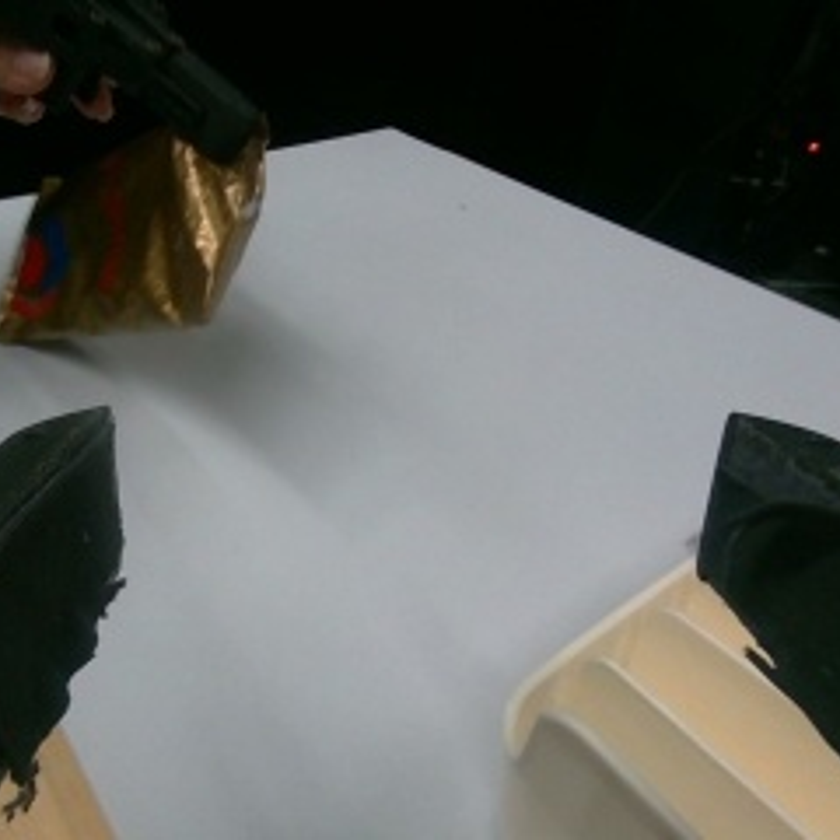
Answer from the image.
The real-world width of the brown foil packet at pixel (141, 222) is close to 8.2 cm.
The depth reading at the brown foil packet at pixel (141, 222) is 34.1 cm.
